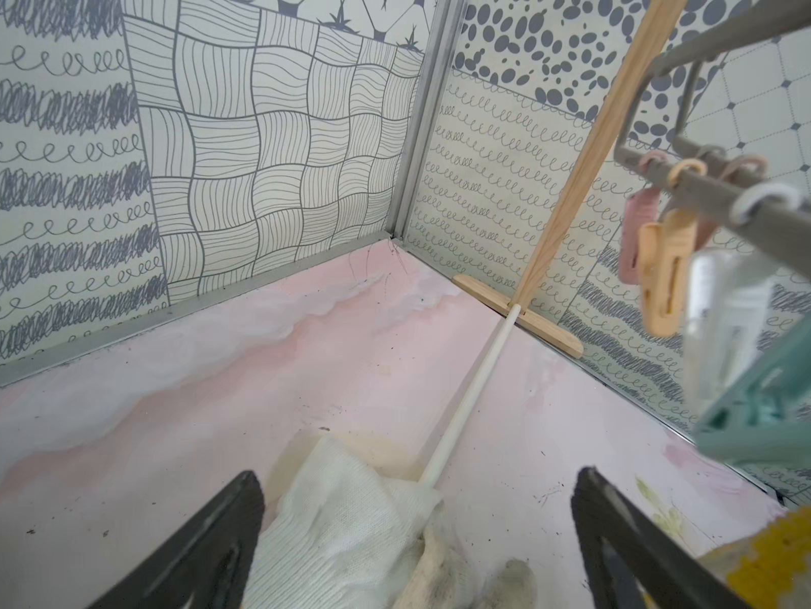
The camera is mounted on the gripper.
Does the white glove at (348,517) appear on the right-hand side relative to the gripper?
No.
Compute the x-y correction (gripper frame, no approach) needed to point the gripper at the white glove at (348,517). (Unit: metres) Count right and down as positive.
[-0.045, 0.136]
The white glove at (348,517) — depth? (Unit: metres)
0.226
